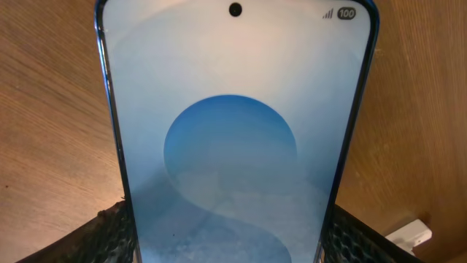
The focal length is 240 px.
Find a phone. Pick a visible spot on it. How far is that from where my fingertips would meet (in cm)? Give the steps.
Where the fingertips would meet: at (231, 215), depth: about 9.5 cm
Phone: at (236, 74), depth: about 6.8 cm
Ahead = object depth - fingertip depth = 6.8 - 9.5 = -2.7 cm
Right of the fingertips: about 0.2 cm
Down from the fingertips: about -5.0 cm
Distance = sqrt(ahead^2 + right^2 + down^2) = sqrt((-2.7)^2 + 0.2^2 + (-5.0)^2) = 5.7 cm
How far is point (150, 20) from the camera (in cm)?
6.3
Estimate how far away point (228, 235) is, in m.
0.088
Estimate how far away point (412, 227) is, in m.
0.473
